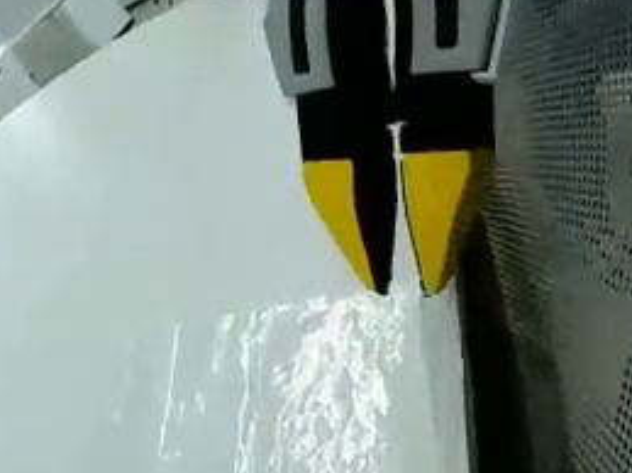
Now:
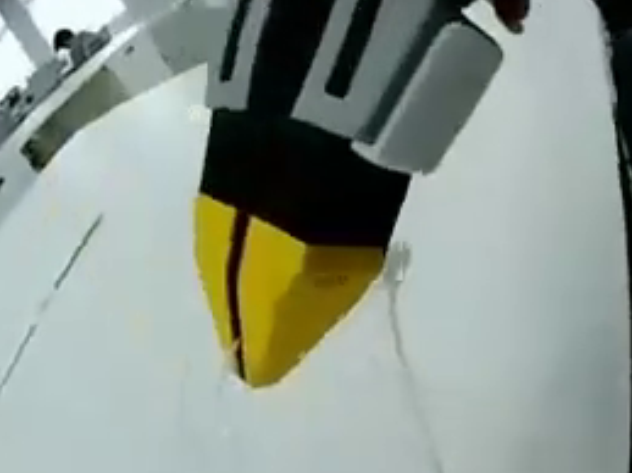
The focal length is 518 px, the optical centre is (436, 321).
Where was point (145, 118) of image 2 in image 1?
[14, 136]
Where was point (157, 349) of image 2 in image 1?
[38, 358]
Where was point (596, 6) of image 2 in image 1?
out of view
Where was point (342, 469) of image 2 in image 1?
[207, 434]
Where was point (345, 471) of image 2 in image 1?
[209, 436]
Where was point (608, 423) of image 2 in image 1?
[443, 347]
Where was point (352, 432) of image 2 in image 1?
[211, 398]
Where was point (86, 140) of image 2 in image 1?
out of view
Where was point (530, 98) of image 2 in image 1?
hidden
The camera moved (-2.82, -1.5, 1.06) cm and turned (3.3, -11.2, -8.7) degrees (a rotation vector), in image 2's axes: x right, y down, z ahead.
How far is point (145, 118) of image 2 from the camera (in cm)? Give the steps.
Same point in image 1: (14, 136)
Lens distortion: too large to triangulate
Estimated depth ~ 76.3 cm
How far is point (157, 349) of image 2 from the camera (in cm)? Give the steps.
Same point in image 1: (38, 358)
Lens distortion: too large to triangulate
Estimated depth ~ 33.3 cm
